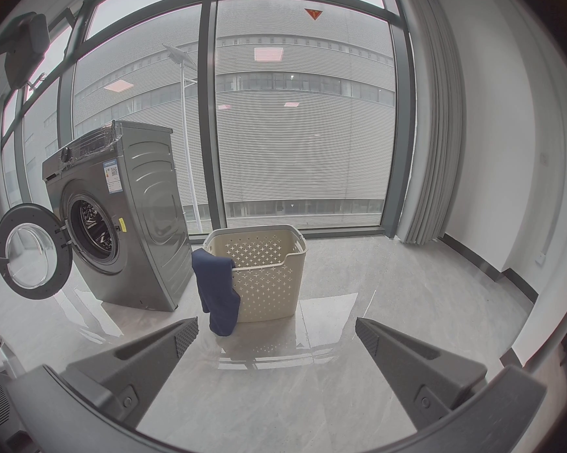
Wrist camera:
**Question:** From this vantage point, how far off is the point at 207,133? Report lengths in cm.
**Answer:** 92.1

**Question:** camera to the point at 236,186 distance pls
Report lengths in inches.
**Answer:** 48.3

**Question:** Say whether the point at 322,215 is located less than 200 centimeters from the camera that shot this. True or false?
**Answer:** true

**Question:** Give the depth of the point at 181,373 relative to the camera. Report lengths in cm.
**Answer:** 41.8

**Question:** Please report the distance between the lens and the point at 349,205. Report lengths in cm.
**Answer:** 141.5

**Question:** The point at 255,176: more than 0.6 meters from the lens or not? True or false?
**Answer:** true

